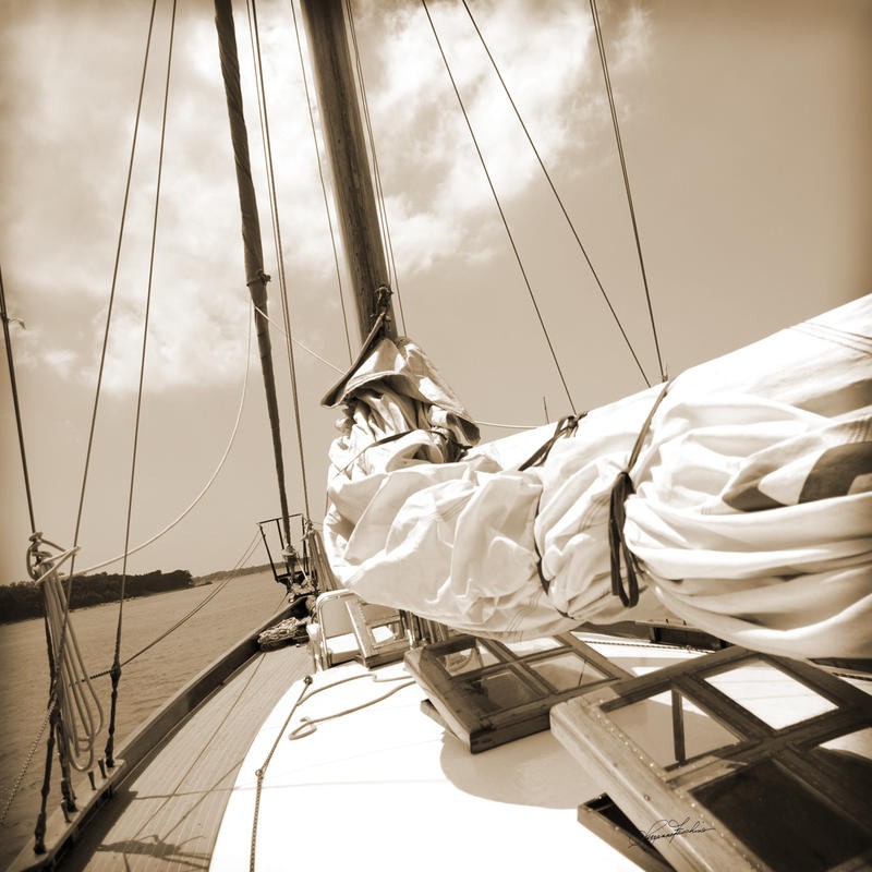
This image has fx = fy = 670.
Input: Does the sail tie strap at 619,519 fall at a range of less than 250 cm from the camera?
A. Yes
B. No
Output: A
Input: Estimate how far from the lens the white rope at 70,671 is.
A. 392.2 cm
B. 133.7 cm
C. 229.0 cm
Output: C
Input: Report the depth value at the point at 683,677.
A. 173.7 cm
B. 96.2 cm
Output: A
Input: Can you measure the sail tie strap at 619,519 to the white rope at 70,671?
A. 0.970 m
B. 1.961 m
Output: B
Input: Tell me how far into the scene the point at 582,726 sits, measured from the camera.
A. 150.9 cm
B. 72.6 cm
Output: A
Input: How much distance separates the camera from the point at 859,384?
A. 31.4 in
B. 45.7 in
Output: B
